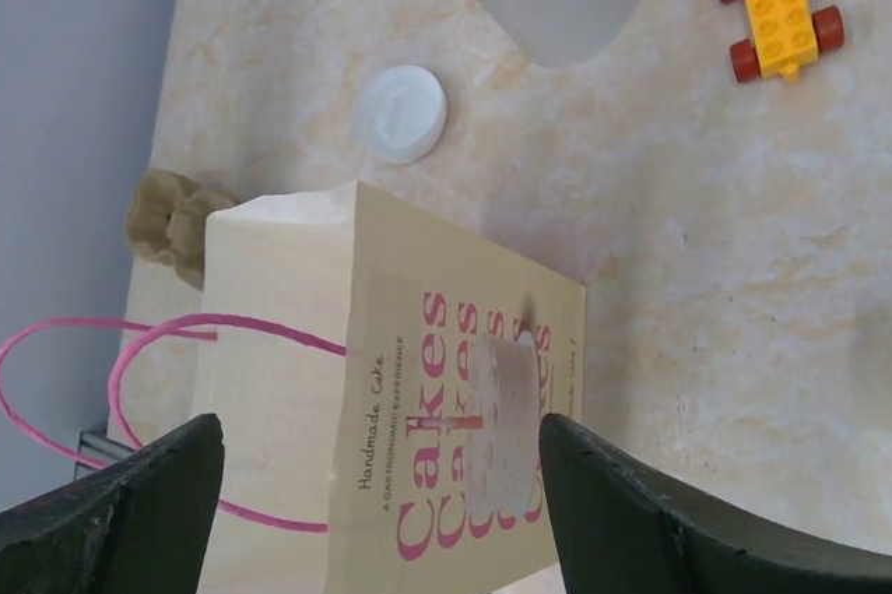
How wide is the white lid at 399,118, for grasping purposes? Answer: 3.5 inches
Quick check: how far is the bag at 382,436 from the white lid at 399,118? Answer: 15.6 inches
